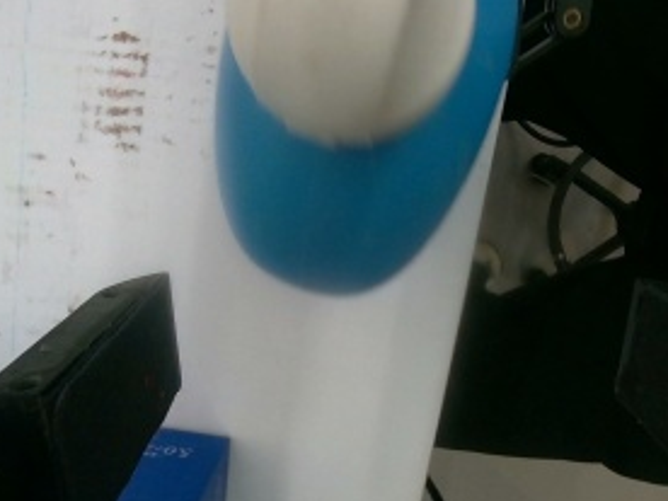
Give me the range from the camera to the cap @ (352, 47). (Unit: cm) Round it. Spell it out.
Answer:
Seven centimetres
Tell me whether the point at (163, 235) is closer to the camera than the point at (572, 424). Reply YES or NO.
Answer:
YES
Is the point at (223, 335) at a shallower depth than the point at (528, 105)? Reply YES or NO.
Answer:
YES
